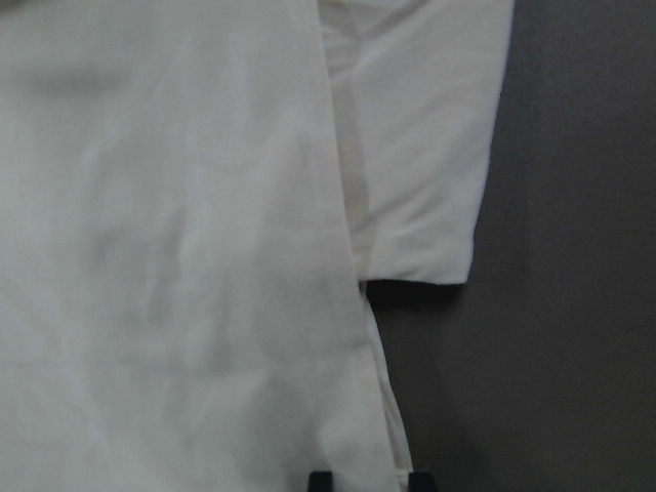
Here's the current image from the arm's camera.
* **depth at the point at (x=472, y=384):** 5.9 inches.
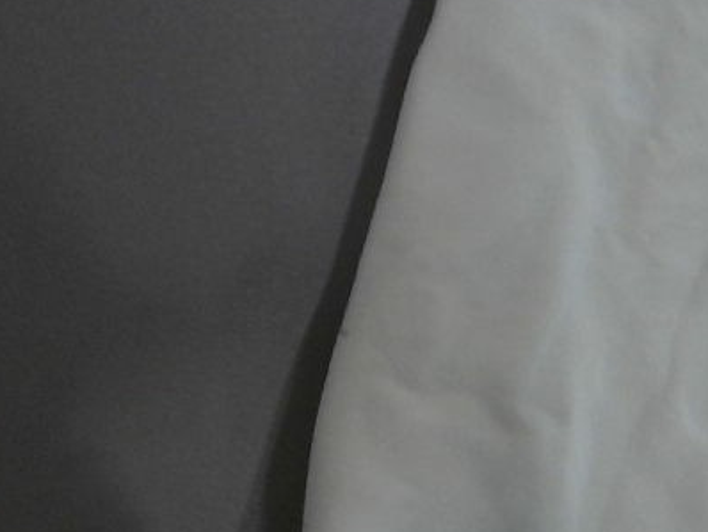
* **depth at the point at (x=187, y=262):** 5.8 inches.
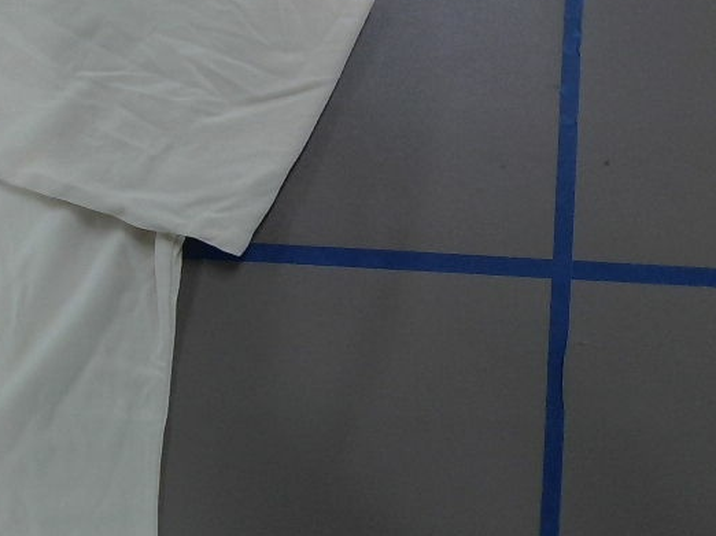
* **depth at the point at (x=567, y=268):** 13.2 inches.
